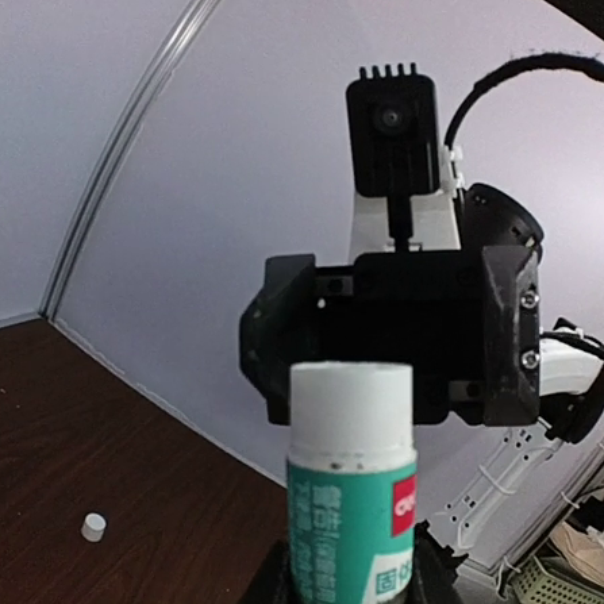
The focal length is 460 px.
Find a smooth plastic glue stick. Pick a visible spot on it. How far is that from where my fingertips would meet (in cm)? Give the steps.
Where the fingertips would meet: pixel (350, 561), depth ~ 9.3 cm
Smooth plastic glue stick: pixel (350, 464), depth ~ 6.6 cm
Forward = object depth - fingertip depth = 6.6 - 9.3 = -2.7 cm
Right of the fingertips ~ 0.0 cm
Down from the fingertips ~ -3.2 cm
Distance = sqrt(forward**2 + right**2 + down**2) = sqrt((-2.7)**2 + 0.0**2 + (-3.2)**2) = 4.2 cm
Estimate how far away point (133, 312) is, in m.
0.755
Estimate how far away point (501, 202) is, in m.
0.243
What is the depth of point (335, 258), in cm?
70.1
